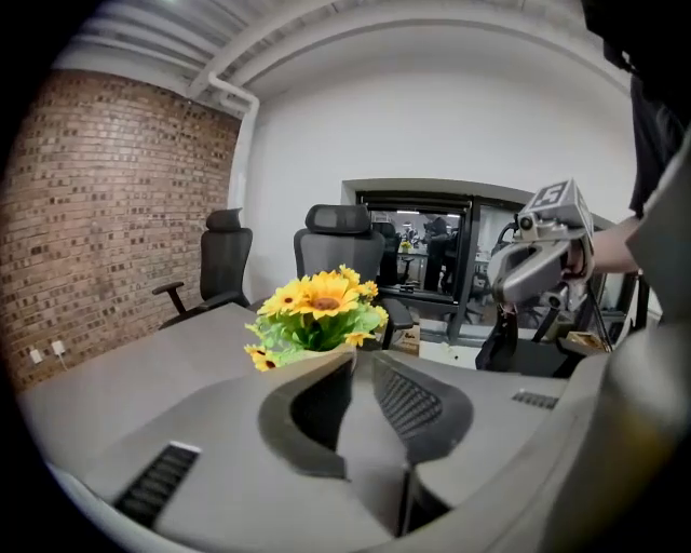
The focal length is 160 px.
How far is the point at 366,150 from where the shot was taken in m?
0.93

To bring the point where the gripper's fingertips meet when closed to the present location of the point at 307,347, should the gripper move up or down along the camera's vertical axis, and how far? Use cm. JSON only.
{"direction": "down", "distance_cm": 4.4}

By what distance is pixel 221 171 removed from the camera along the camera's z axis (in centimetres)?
122.2

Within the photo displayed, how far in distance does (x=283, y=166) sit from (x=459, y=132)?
1.33 metres

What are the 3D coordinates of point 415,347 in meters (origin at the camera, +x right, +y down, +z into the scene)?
(0.435, 0.590, 1.137)

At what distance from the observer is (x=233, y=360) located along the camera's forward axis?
244mm

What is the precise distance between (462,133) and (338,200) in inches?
35.91

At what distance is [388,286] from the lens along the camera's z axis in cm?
139.1

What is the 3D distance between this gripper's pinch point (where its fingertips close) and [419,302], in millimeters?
1250

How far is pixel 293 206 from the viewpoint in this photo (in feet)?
3.90

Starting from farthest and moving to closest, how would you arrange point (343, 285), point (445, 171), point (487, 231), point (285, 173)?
point (285, 173), point (487, 231), point (445, 171), point (343, 285)

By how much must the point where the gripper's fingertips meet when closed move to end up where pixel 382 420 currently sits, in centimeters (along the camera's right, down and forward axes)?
(2.5, 15.0, 6.2)

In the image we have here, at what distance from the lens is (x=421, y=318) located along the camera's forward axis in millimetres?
1364

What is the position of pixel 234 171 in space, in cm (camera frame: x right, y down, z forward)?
(-106.8, -86.0, 107.6)

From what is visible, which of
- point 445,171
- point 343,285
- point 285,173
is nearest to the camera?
point 343,285

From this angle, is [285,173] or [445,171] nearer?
[445,171]

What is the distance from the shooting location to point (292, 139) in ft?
3.60

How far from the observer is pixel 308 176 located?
110.0 cm

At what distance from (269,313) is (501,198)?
4.498ft

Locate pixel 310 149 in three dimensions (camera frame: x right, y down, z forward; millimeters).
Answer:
(-368, -931, 1056)

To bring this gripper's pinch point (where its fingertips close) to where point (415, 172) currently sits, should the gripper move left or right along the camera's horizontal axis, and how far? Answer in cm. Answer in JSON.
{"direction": "right", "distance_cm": 33.4}

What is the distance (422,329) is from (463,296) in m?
0.48

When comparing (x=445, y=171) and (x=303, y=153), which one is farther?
(x=303, y=153)

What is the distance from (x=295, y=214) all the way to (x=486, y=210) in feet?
4.74

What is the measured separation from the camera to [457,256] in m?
1.14

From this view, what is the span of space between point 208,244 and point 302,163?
91.7 centimetres
